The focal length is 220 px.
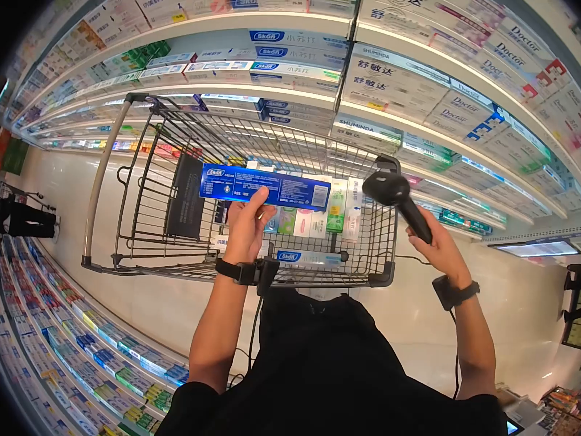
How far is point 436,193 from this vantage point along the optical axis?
2.849 ft

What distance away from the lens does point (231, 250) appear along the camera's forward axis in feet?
1.15

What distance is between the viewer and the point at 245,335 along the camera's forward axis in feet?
2.52

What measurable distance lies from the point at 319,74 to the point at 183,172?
0.50 m

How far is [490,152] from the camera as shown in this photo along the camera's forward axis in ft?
1.46

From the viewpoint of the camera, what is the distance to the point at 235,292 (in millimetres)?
341

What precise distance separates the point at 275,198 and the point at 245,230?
2.95 inches

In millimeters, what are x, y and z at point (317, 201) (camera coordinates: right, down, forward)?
(49, -31, 406)

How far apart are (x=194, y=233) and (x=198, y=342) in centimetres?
47.7

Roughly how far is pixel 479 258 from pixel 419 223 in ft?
5.37

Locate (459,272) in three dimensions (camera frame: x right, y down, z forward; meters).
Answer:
(0.282, 0.089, 0.287)

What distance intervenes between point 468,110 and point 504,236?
3.671 feet

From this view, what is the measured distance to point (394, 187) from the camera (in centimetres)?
33.8

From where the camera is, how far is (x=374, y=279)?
1.722 ft

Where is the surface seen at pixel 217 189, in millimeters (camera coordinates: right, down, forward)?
(-119, -47, 349)

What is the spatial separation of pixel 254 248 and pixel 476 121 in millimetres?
596

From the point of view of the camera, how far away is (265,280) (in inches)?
15.22

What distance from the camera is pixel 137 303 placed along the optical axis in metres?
1.27
